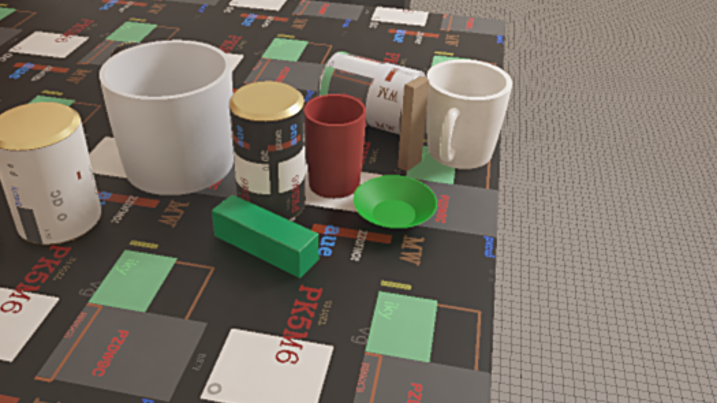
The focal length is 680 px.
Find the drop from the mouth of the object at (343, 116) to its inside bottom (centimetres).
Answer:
8.2
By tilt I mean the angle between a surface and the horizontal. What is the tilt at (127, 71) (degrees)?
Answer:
89
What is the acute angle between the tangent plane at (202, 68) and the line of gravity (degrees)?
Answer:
1
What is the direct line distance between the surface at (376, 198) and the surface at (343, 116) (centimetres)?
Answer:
9.0
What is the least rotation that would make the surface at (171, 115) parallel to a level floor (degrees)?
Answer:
89
